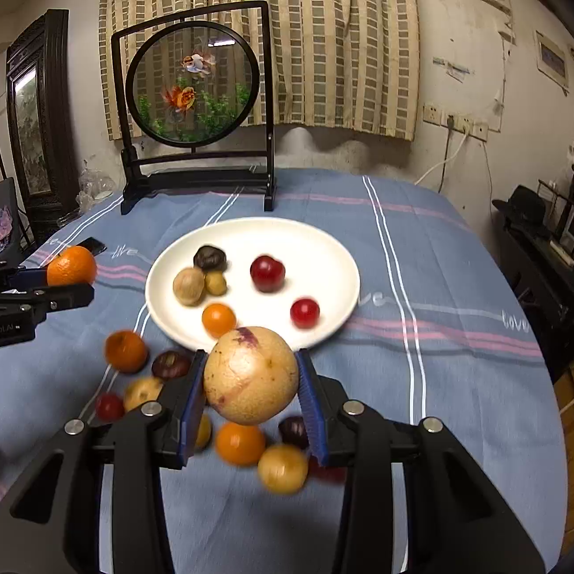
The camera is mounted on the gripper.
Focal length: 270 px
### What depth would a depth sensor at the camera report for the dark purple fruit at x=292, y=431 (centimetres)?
about 18.3 centimeters

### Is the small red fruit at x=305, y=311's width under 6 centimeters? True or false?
true

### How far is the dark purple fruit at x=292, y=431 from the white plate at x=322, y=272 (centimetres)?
about 21.3 centimeters

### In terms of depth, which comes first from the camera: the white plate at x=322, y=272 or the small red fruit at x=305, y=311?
the small red fruit

